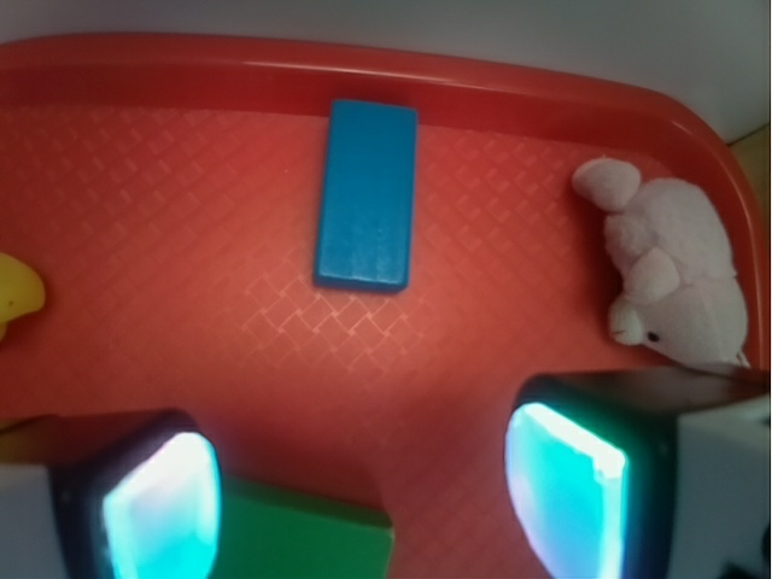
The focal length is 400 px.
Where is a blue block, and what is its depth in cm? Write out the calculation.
Location: (368, 193)
Endpoints: (360, 290), (377, 104)
Span in pixels = sqrt((377 - 360)**2 + (290 - 104)**2) = 187 px
Actual span ~ 6.4 cm
Depth = focal length * actual span / span in pixels = 400 * 6.4 / 187 = 13.7 cm
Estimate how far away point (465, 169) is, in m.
0.145
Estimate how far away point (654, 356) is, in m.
0.143
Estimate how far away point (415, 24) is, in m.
0.123
